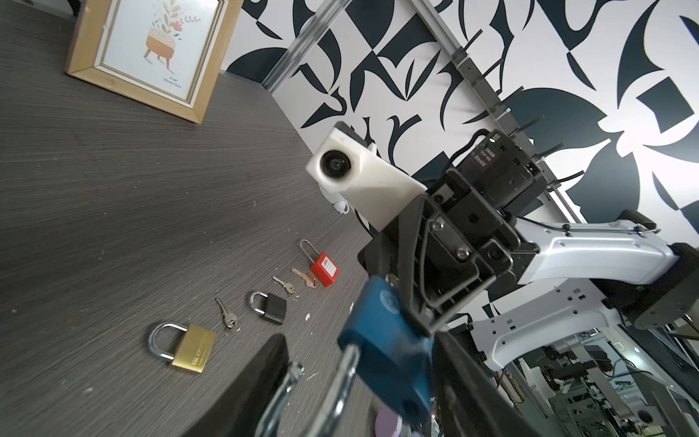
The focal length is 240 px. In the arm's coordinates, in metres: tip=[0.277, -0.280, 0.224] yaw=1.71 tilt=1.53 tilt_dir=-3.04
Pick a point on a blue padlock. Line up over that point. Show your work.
Blue padlock: at (382, 340)
Spot straight below the gripper: (356, 350)
Gap right in the picture ~ -0.004 m
Gap up in the picture ~ -0.005 m (measured in the arm's xy plane; from this camera angle, the point appears above the landing spot)
Picture right, in the arm's axes = (cos(yaw), sin(yaw)) = (cos(1.71), sin(1.71)) = (-0.139, 0.990)
Picture up, in the arm's axes = (-sin(yaw), cos(yaw)) = (-0.990, -0.139)
Move = gap right * picture right + gap up * picture up = -0.004 * (-0.139, 0.990) + (-0.005) * (-0.990, -0.139) = (0.006, -0.003) m
Goal = tip + move = (0.277, -0.280) + (0.006, -0.003) = (0.283, -0.283) m
Length of the move = sqrt(0.006**2 + (-0.003)**2) = 0.007 m
Already lined up (within 0.02 m)? 0.007 < 0.02, so yes
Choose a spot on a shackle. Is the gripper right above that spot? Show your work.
Shackle: at (344, 374)
Spot straight below the gripper: (356, 350)
Gap right in the picture ~ -0.014 m
Gap up in the picture ~ -0.017 m
Picture right, in the arm's axes = (cos(yaw), sin(yaw)) = (cos(1.71), sin(1.71)) = (-0.139, 0.990)
Picture up, in the arm's axes = (-sin(yaw), cos(yaw)) = (-0.990, -0.139)
Move = gap right * picture right + gap up * picture up = -0.014 * (-0.139, 0.990) + (-0.017) * (-0.990, -0.139) = (0.019, -0.011) m
Goal = tip + move = (0.277, -0.280) + (0.019, -0.011) = (0.296, -0.291) m
Length of the move = sqrt(0.019**2 + (-0.011)**2) = 0.022 m
Lined up (within 0.02 m)? 0.022 >= 0.02, so no
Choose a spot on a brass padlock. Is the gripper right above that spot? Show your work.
Brass padlock: at (187, 348)
Spot straight below the gripper: (356, 350)
Gap right in the picture ~ -0.018 m
Gap up in the picture ~ 0.079 m
Picture right, in the arm's axes = (cos(yaw), sin(yaw)) = (cos(1.71), sin(1.71)) = (-0.139, 0.990)
Picture up, in the arm's axes = (-sin(yaw), cos(yaw)) = (-0.990, -0.139)
Move = gap right * picture right + gap up * picture up = -0.018 * (-0.139, 0.990) + 0.079 * (-0.990, -0.139) = (-0.076, -0.029) m
Goal = tip + move = (0.277, -0.280) + (-0.076, -0.029) = (0.201, -0.309) m
Length of the move = sqrt((-0.076)**2 + (-0.029)**2) = 0.081 m
Lined up (within 0.02 m)? 0.081 >= 0.02, so no
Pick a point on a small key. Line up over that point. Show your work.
Small key: at (227, 317)
Spot straight below the gripper: (356, 350)
Gap right in the picture ~ 0.003 m
Gap up in the picture ~ 0.126 m
Picture right, in the arm's axes = (cos(yaw), sin(yaw)) = (cos(1.71), sin(1.71)) = (-0.139, 0.990)
Picture up, in the arm's axes = (-sin(yaw), cos(yaw)) = (-0.990, -0.139)
Move = gap right * picture right + gap up * picture up = 0.003 * (-0.139, 0.990) + 0.126 * (-0.990, -0.139) = (-0.125, -0.015) m
Goal = tip + move = (0.277, -0.280) + (-0.125, -0.015) = (0.152, -0.295) m
Length of the move = sqrt((-0.125)**2 + (-0.015)**2) = 0.126 m
Already lined up (within 0.02 m)? 0.126 >= 0.02, so no
